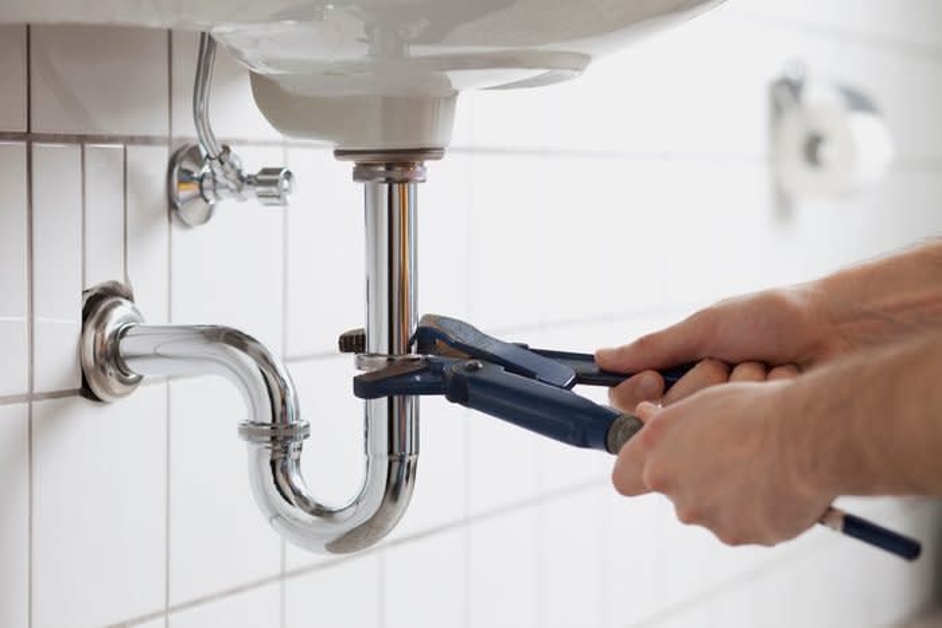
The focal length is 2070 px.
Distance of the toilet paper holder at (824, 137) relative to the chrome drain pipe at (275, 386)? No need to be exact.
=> 0.9m
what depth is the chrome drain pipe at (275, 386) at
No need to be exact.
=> 1.3m
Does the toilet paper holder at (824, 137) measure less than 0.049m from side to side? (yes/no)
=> no
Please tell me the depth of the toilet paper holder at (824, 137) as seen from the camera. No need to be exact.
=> 2.0m
